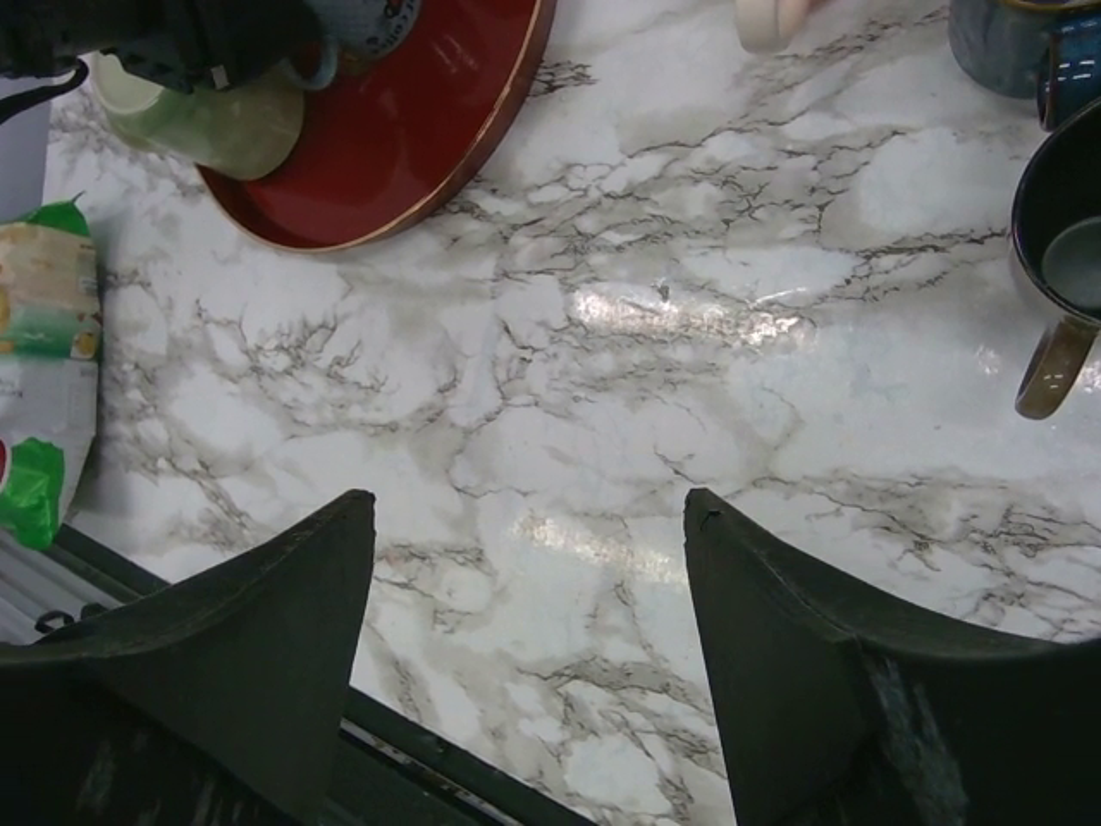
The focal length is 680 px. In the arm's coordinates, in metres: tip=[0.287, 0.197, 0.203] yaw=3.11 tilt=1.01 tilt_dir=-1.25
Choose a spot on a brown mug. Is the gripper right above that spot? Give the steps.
Brown mug: at (1057, 205)
Where the gripper would land: (740, 473)
Offset right in the image ~ 0.119 m
Offset up in the image ~ 0.092 m
Image right, in the arm's axes = (cos(yaw), sin(yaw)) = (cos(3.11), sin(3.11)) = (-1.000, 0.032)
Image up, in the arm's axes = (-sin(yaw), cos(yaw)) = (-0.032, -1.000)
Move = offset right * image right + offset up * image up = 0.119 * (-1.000, 0.032) + 0.092 * (-0.032, -1.000) = (-0.122, -0.088) m
Goal = tip + move = (0.287, 0.197) + (-0.122, -0.088) = (0.165, 0.109) m
Distance to move = sqrt((-0.122)**2 + (-0.088)**2) = 0.150 m
Lined up (within 0.02 m)? 0.150 >= 0.02, so no
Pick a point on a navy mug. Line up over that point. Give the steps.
Navy mug: at (1019, 47)
Where the gripper would land: (740, 473)
Offset right in the image ~ 0.109 m
Offset up in the image ~ 0.139 m
Image right, in the arm's axes = (cos(yaw), sin(yaw)) = (cos(3.11), sin(3.11)) = (-1.000, 0.032)
Image up, in the arm's axes = (-sin(yaw), cos(yaw)) = (-0.032, -1.000)
Move = offset right * image right + offset up * image up = 0.109 * (-1.000, 0.032) + 0.139 * (-0.032, -1.000) = (-0.113, -0.136) m
Goal = tip + move = (0.287, 0.197) + (-0.113, -0.136) = (0.174, 0.061) m
Distance to move = sqrt((-0.113)**2 + (-0.136)**2) = 0.177 m
Lined up before the move (within 0.02 m)? 0.177 >= 0.02, so no
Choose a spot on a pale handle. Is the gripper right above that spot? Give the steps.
Pale handle: at (769, 33)
Where the gripper would land: (740, 473)
Offset right in the image ~ 0.034 m
Offset up in the image ~ 0.159 m
Image right, in the arm's axes = (cos(yaw), sin(yaw)) = (cos(3.11), sin(3.11)) = (-1.000, 0.032)
Image up, in the arm's axes = (-sin(yaw), cos(yaw)) = (-0.032, -1.000)
Move = offset right * image right + offset up * image up = 0.034 * (-1.000, 0.032) + 0.159 * (-0.032, -1.000) = (-0.039, -0.158) m
Goal = tip + move = (0.287, 0.197) + (-0.039, -0.158) = (0.248, 0.039) m
Distance to move = sqrt((-0.039)**2 + (-0.158)**2) = 0.163 m
Lined up (within 0.02 m)? 0.163 >= 0.02, so no
